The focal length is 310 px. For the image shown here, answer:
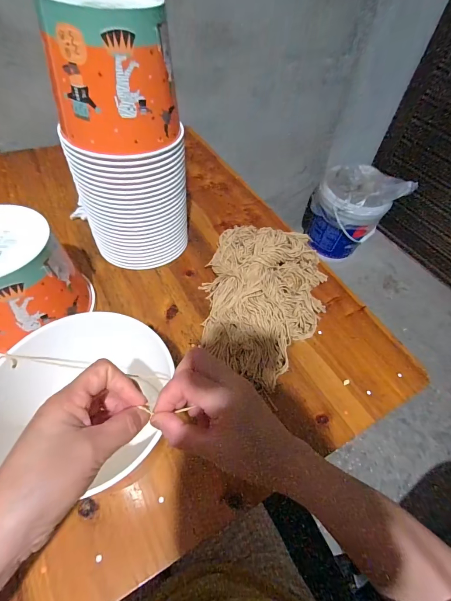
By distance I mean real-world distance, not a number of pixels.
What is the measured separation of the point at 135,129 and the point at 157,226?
0.529 ft

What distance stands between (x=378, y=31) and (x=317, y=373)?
1199mm

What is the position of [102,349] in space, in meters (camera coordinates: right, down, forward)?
(-0.144, 0.058, 0.361)

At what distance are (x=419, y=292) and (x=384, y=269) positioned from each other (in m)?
0.201

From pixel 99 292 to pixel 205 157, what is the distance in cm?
47.5

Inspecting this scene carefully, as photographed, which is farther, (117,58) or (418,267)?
(418,267)

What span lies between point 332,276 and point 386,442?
79.2cm

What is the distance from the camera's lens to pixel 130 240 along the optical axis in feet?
1.662

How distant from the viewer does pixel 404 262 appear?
1503 mm

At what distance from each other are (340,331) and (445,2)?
4.434ft

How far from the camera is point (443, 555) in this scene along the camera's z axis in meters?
0.268

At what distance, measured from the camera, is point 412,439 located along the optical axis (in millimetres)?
1050

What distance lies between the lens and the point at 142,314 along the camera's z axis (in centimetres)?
48.2

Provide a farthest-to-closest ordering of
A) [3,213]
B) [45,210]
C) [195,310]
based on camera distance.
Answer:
[45,210] → [195,310] → [3,213]

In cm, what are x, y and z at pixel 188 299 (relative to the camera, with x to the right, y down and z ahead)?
(-6.0, -0.2, 50.5)

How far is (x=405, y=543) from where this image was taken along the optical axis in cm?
26.4

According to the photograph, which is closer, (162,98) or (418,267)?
(162,98)

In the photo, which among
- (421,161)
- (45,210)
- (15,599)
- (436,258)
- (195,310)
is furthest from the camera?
(436,258)

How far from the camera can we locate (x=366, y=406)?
415 mm

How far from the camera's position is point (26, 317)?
37.8cm

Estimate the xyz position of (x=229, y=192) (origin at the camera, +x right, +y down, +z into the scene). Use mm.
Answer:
(10, -240, 675)

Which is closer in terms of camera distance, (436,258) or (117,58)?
(117,58)

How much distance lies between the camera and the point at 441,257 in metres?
1.383
